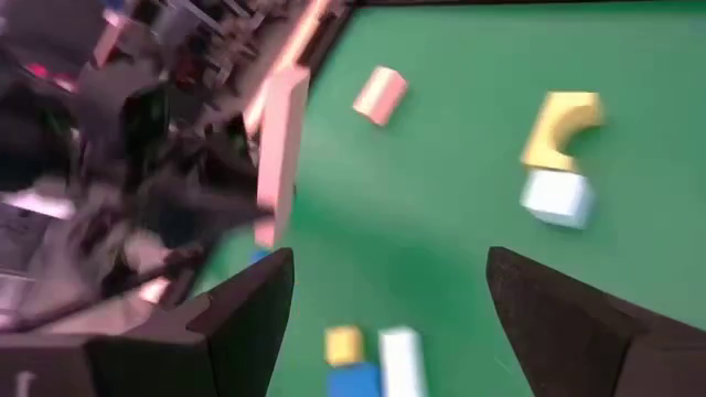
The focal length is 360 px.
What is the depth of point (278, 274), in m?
0.088
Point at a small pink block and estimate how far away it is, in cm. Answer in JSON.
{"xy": [378, 94], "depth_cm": 41.6}
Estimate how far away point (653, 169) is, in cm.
23.2
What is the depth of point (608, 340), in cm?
6.1
